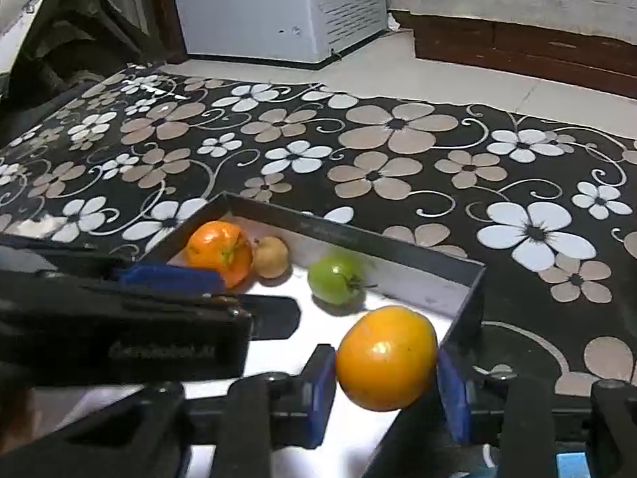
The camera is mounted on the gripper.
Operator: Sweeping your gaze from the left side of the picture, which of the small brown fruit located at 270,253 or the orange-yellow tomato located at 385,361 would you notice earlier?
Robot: The small brown fruit
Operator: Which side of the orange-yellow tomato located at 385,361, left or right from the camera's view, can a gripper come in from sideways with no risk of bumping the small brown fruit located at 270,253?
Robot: Right
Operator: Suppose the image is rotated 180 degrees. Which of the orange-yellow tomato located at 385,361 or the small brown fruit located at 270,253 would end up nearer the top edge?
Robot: The orange-yellow tomato
